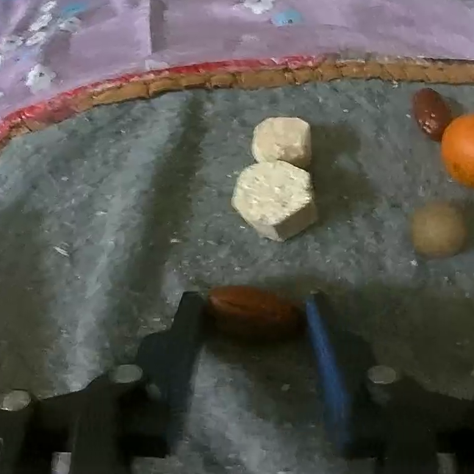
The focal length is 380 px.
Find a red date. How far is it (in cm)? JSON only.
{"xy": [254, 312], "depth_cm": 11.3}
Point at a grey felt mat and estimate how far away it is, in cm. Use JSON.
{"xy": [74, 244], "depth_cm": 13.8}
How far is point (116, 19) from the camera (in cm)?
24.2
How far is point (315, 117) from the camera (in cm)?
17.2
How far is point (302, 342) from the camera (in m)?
0.120
